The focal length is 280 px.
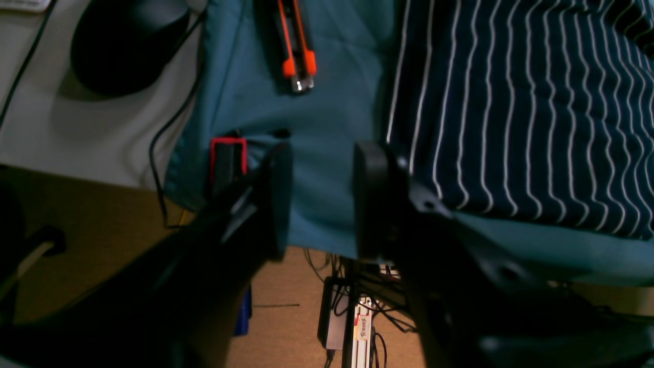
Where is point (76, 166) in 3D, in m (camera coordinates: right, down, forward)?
(-0.201, -0.016, 0.215)

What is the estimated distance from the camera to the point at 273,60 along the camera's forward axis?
10.18 inches

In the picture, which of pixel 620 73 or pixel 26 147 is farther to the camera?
pixel 620 73

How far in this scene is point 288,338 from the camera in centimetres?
91.7

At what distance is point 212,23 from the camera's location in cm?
24.4

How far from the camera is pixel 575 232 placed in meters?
0.294

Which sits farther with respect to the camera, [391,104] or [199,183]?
[391,104]

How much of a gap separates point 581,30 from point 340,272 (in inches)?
33.95

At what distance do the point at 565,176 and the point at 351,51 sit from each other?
0.264 m

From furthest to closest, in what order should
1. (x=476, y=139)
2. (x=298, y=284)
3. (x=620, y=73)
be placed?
(x=298, y=284) → (x=620, y=73) → (x=476, y=139)

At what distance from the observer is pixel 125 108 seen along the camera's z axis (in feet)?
0.749

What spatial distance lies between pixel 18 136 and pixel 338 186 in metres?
0.256

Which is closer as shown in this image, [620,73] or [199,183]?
[199,183]

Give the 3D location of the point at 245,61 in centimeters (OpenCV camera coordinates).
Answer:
(-7.9, -11.4, 25.2)

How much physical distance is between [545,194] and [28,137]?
46.8 centimetres

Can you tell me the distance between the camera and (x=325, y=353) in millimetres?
930

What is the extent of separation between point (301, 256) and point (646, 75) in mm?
895

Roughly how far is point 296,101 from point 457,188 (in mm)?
172

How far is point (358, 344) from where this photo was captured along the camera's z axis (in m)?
0.907

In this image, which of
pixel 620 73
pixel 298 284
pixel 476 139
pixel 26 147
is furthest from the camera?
pixel 298 284

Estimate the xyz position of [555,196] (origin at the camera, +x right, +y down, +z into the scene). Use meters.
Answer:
(0.233, 0.009, 0.289)

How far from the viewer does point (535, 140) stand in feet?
0.973

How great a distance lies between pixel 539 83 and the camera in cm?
31.0
